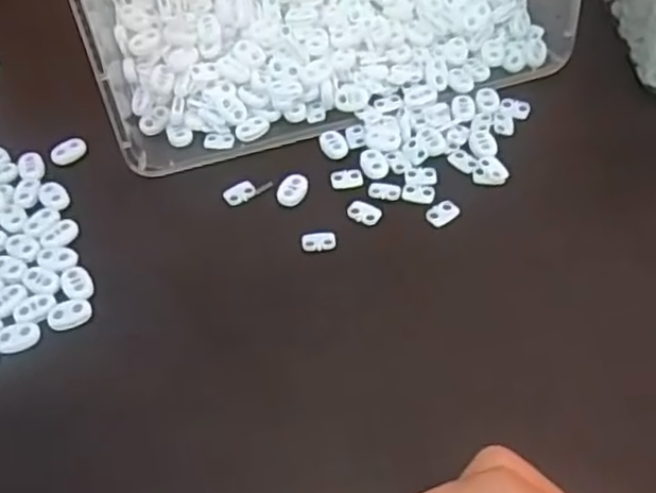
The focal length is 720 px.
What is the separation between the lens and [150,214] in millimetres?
417

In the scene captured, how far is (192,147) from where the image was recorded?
1.473 feet

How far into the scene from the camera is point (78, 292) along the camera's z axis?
382 millimetres

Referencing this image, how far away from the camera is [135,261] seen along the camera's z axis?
395 mm

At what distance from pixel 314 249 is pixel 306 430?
10.7cm

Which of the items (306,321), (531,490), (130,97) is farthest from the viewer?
(130,97)

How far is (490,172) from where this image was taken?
1.399 ft

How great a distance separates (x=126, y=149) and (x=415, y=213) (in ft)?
0.58

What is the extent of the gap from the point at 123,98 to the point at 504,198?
24.4 cm

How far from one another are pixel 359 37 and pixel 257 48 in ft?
0.22

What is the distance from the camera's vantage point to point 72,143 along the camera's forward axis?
457mm

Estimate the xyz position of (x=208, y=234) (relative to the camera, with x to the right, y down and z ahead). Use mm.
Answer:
(-68, -7, 408)

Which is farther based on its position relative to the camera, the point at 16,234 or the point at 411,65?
the point at 411,65

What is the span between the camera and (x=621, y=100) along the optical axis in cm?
46.9

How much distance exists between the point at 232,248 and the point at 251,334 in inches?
2.34

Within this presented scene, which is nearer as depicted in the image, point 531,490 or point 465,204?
point 531,490

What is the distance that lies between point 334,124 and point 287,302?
138mm

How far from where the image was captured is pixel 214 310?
372 mm

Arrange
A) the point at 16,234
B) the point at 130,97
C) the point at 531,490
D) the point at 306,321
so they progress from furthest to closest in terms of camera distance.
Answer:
the point at 130,97 > the point at 16,234 > the point at 306,321 > the point at 531,490

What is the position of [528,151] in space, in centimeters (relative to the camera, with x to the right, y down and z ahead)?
(12.2, -5.8, 44.1)

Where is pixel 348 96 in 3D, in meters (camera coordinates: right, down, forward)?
(0.013, -0.096, 0.457)

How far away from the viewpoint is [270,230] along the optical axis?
408 millimetres

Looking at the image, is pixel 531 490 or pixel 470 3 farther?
pixel 470 3
